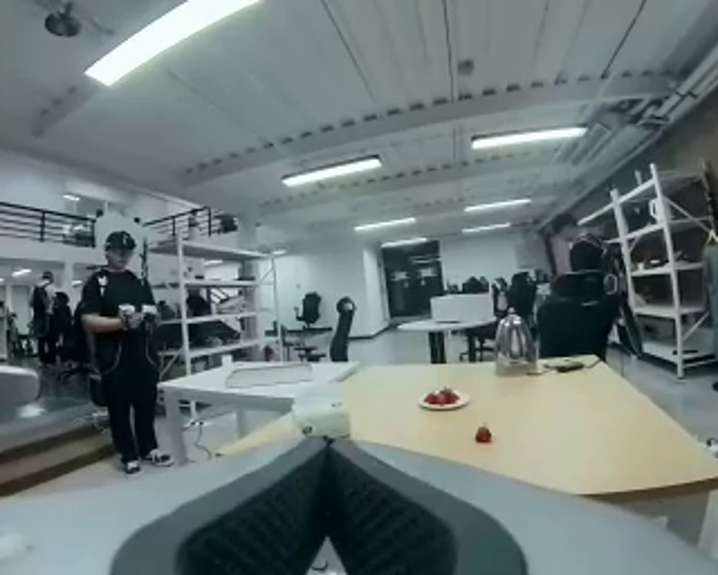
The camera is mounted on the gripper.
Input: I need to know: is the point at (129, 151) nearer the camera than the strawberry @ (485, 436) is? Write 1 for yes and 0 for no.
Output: 0
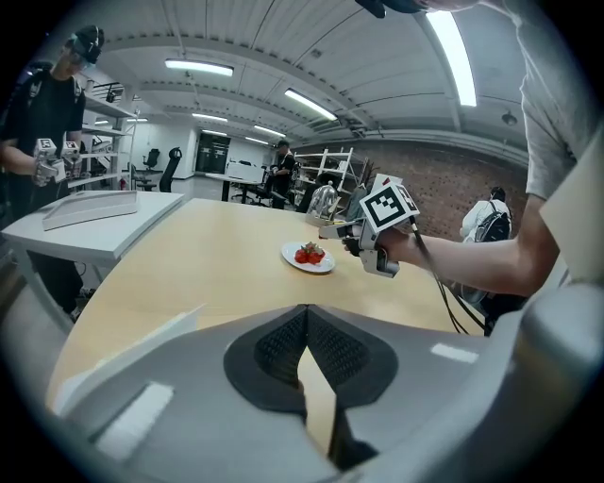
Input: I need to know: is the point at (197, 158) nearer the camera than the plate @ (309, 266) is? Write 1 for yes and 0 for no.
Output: 0
